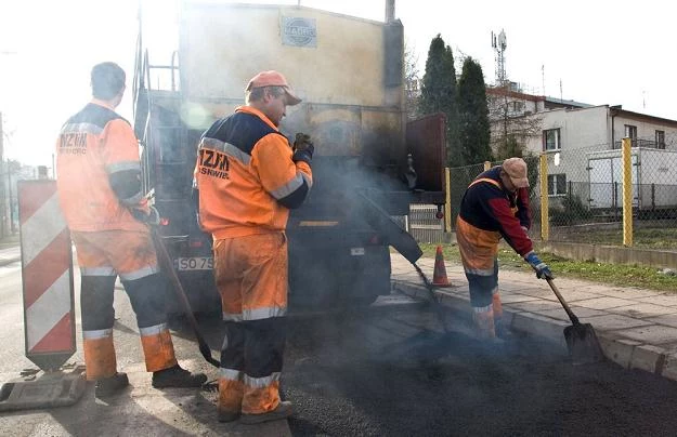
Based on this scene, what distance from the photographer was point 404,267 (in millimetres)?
9469

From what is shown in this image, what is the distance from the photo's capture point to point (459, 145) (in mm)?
18562

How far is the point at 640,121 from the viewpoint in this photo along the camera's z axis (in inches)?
1211

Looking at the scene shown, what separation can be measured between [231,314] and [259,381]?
0.40 meters

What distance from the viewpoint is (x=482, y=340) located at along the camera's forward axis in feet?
15.4

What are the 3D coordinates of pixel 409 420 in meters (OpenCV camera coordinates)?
(0.38, 1.08, 3.07)

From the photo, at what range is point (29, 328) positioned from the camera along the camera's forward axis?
3656 millimetres

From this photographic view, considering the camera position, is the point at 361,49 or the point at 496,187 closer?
the point at 496,187

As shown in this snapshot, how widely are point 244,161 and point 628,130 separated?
31.5 m

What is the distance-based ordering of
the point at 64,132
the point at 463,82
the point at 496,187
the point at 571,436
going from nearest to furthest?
the point at 571,436 < the point at 64,132 < the point at 496,187 < the point at 463,82

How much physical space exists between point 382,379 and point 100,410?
1.73 meters

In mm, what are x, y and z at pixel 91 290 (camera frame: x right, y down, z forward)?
(-1507, 440, 3496)

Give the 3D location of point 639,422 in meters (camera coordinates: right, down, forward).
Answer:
(1.58, 1.07, 3.00)

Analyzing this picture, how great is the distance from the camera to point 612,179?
59.7 feet

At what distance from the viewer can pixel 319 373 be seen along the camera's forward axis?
3953mm

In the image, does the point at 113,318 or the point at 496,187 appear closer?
the point at 113,318

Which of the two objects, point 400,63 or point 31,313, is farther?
point 400,63

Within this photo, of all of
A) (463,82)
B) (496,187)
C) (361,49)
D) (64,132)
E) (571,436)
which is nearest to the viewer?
(571,436)

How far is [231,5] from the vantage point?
578 centimetres

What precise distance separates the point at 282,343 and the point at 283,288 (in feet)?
0.96

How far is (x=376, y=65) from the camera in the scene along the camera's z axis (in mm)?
6547

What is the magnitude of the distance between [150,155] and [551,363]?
407 cm

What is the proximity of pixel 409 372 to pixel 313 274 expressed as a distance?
1.88 metres
